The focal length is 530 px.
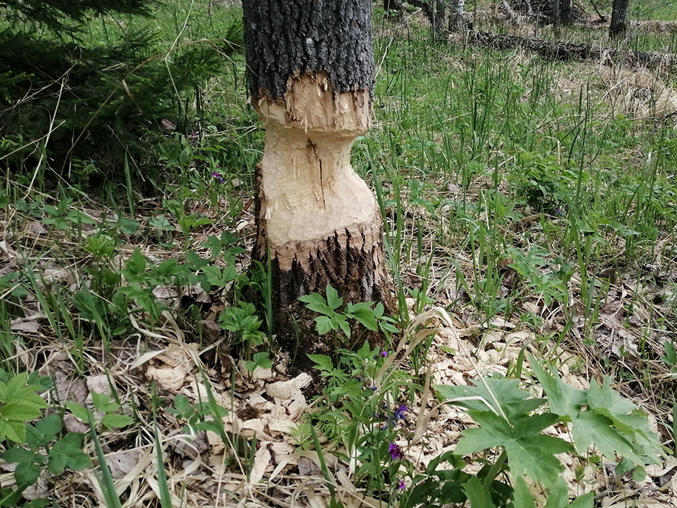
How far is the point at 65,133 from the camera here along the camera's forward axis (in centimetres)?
250

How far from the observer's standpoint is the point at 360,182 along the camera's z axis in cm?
193

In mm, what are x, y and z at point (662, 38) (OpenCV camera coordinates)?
(5809, -3870, 9592)

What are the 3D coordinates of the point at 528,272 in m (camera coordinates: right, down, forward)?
(0.73, 0.07, 2.05)

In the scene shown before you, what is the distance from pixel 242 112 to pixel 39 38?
122 cm

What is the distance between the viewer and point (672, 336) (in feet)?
6.99

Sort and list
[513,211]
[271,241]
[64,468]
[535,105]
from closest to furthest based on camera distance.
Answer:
[64,468]
[271,241]
[513,211]
[535,105]

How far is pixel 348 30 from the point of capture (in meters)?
1.57

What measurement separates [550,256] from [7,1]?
2824 millimetres

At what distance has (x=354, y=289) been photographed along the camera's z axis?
6.19ft

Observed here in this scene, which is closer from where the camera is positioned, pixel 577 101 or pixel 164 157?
pixel 164 157

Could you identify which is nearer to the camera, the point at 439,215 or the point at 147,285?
the point at 147,285

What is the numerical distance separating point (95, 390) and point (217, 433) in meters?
0.48

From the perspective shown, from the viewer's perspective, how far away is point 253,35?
1.58 m

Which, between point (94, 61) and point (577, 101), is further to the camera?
point (577, 101)

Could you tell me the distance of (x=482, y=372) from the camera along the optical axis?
6.09ft

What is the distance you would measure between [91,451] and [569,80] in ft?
20.4

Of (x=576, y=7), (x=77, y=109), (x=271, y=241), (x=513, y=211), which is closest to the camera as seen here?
(x=271, y=241)

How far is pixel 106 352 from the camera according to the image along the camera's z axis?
1692 mm

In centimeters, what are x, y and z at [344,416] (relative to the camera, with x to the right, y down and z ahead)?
(2, 50, 161)

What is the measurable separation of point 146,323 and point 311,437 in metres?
0.73

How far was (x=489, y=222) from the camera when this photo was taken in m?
2.62

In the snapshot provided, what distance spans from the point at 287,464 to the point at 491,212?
1.69 metres
